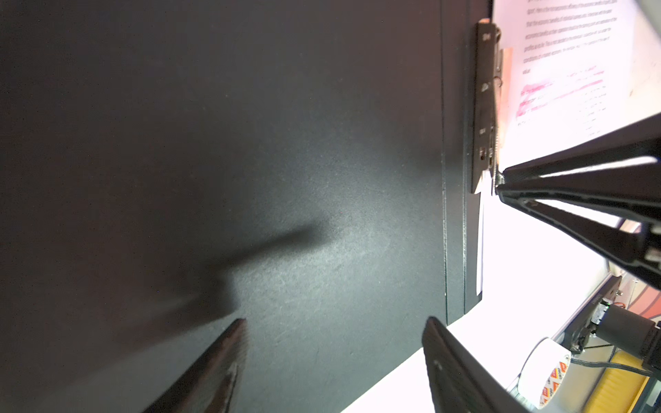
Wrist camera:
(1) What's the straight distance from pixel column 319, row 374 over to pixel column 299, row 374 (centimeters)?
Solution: 1.4 cm
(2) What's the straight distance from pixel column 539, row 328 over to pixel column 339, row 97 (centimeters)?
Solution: 40.9 cm
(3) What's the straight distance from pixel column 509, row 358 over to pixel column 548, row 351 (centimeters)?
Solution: 9.3 cm
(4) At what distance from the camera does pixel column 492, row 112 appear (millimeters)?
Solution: 142 mm
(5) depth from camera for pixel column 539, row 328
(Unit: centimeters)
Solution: 31.6 cm
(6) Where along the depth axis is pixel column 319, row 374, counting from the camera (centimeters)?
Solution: 13.8 cm
